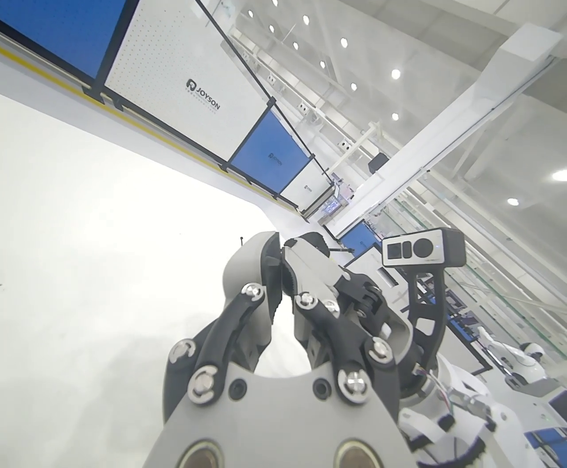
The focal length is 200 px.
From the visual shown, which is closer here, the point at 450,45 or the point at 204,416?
the point at 204,416

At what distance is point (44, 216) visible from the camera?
194 millimetres

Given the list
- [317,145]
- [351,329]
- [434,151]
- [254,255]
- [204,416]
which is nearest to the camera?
[204,416]

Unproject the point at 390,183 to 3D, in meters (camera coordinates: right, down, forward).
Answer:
(1.575, -0.691, 2.688)

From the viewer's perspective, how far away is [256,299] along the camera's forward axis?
8.6cm

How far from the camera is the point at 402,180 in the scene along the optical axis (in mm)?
2590

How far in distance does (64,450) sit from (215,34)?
199.1 centimetres

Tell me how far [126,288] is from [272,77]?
561.8 cm

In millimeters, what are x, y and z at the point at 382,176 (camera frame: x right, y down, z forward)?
(1500, -806, 2751)

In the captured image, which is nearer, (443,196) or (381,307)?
(381,307)

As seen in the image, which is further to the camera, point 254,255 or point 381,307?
point 381,307

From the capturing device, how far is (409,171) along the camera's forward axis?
2526mm

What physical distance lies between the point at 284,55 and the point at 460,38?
3.478 meters

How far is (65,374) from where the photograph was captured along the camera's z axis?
0.143 meters

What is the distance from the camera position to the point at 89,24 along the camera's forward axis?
1.090 m

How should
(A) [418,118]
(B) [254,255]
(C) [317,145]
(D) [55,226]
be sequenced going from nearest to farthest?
(B) [254,255] < (D) [55,226] < (A) [418,118] < (C) [317,145]

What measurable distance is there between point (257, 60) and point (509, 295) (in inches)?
275.11

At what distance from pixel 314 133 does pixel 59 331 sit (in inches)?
197.96

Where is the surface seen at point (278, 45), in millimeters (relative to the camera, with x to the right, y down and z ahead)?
(77, -4323, 4524)

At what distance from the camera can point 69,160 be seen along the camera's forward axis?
0.834 feet

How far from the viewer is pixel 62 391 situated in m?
0.137

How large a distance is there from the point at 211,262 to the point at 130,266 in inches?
4.93

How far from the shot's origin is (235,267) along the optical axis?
10.4 cm
